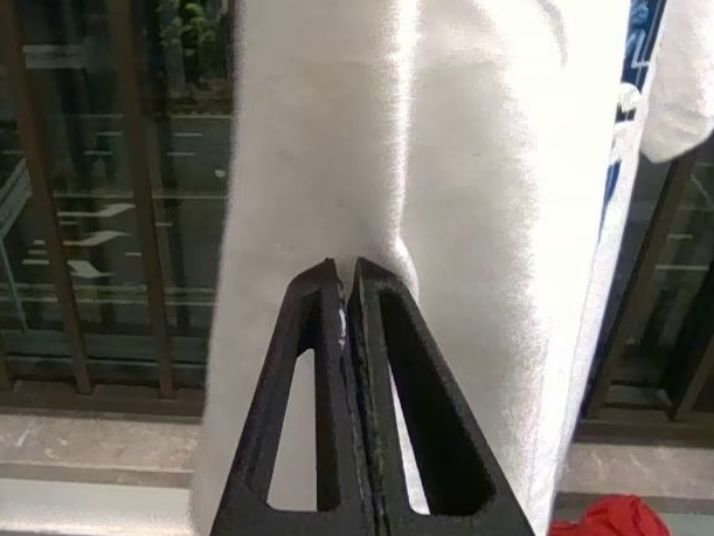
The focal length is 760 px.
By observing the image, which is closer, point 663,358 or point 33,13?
point 33,13

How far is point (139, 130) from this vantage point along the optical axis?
36.86 inches

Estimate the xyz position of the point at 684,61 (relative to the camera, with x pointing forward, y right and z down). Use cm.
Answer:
(47.0, 18.6, -11.8)

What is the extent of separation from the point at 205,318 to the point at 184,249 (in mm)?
123

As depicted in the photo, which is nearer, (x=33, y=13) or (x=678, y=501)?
(x=33, y=13)

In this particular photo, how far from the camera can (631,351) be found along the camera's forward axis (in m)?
1.173

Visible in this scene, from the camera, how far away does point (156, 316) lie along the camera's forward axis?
1108mm

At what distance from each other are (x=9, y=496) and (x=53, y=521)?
0.272 feet

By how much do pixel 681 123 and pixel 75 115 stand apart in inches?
27.67

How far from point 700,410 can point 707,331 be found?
16.4 cm

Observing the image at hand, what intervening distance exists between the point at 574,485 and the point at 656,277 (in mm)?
316

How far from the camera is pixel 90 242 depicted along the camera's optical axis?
104.4 cm

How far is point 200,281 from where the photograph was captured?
1.084 m

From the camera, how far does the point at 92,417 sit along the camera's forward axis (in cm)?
117.4

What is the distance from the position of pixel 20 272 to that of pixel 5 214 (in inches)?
3.91

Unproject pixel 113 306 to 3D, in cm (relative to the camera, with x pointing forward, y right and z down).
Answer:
(111.8, -37.0, 5.7)

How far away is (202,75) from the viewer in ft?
2.959

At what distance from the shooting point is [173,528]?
1.222 meters

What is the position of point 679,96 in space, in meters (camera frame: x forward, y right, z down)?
(0.490, 0.192, -0.103)

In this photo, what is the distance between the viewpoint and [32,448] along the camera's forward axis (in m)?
1.128
